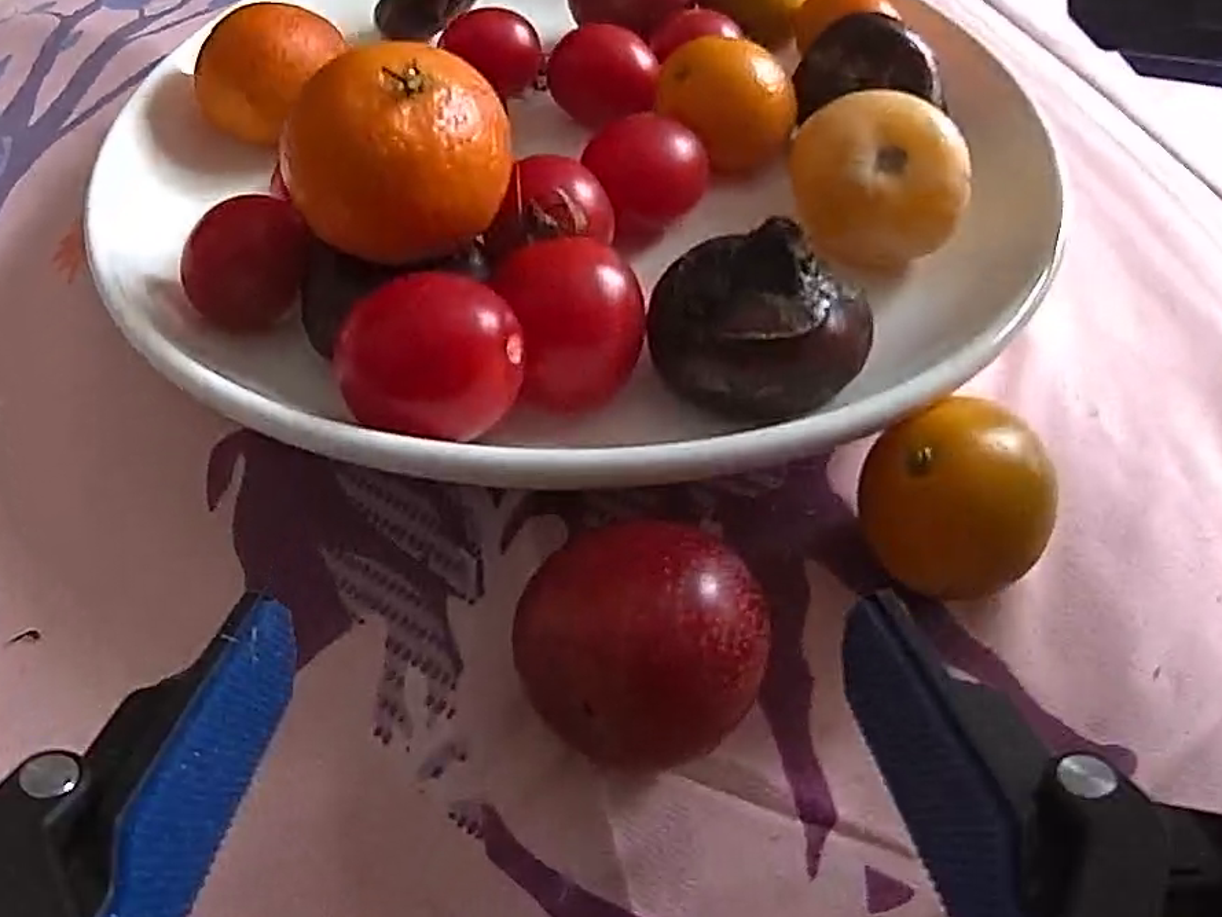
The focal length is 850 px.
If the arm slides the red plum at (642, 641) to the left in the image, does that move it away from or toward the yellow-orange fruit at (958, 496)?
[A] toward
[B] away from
[B]

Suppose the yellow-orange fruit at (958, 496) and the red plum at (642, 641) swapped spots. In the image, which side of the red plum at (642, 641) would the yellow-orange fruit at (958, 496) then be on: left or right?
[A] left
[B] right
[A]

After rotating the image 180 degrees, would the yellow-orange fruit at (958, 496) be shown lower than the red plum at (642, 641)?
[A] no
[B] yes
[B]

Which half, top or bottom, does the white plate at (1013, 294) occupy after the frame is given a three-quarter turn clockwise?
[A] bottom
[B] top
[B]

